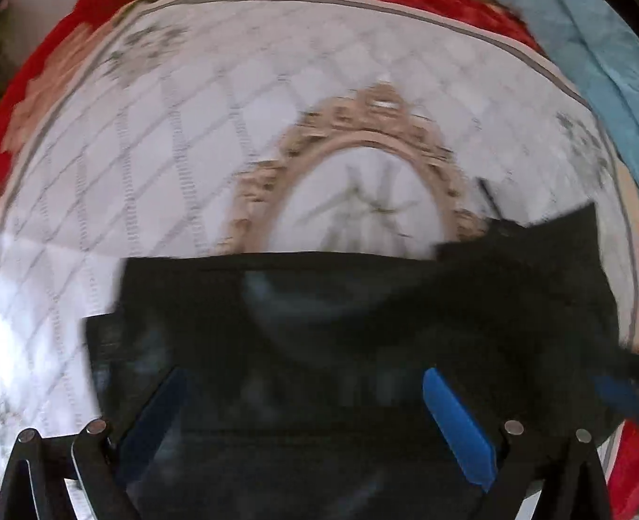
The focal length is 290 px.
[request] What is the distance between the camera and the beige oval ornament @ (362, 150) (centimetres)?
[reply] 21.4
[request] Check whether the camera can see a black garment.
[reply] yep
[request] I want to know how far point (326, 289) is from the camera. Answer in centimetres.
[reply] 17.7
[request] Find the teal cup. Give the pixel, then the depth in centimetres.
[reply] no teal cup in this image
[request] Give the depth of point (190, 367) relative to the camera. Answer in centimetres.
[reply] 15.9
